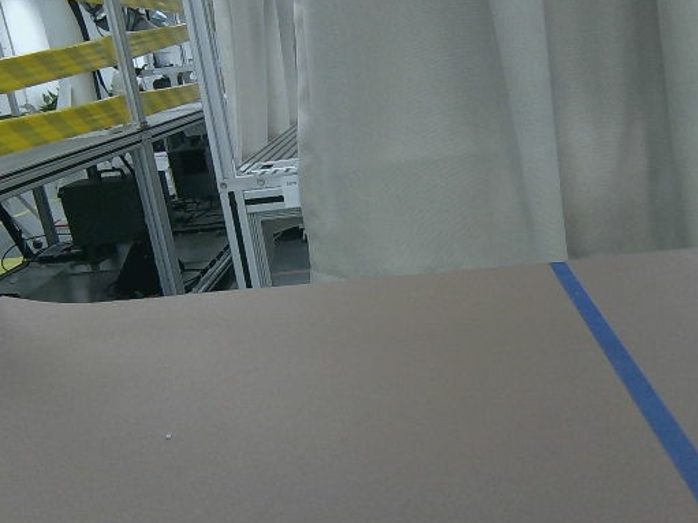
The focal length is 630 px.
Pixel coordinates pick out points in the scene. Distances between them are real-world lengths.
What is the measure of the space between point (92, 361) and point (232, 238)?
0.694 m

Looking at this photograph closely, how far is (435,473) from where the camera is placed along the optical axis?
0.228 meters

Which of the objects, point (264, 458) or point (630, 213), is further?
point (630, 213)

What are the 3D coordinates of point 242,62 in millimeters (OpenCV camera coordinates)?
(-197, -371, 1182)

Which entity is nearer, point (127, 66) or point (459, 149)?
point (459, 149)

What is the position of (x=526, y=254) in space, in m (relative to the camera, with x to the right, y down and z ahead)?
(0.267, -0.010, 0.942)

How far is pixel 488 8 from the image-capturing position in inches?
34.20

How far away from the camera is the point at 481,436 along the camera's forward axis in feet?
0.799

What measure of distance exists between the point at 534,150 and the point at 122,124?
5.283 feet

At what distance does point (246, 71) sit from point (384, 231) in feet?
1.498

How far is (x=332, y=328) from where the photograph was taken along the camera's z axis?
355 mm

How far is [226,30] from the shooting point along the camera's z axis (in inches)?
43.78

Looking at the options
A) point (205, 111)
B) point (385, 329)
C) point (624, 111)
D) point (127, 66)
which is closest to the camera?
point (385, 329)

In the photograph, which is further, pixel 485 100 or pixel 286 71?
pixel 286 71

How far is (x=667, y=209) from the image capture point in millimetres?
912

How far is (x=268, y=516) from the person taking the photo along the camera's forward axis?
0.722ft

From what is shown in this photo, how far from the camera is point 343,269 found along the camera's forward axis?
40.00 inches

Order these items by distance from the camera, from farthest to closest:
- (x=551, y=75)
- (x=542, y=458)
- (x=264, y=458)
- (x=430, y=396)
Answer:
(x=551, y=75)
(x=430, y=396)
(x=264, y=458)
(x=542, y=458)

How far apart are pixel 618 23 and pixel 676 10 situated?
0.328 feet

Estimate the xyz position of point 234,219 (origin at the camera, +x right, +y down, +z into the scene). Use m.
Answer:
(-0.184, -0.068, 1.032)

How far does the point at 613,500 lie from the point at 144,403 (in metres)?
0.210

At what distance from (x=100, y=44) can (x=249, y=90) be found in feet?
3.333

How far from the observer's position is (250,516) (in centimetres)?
22.2
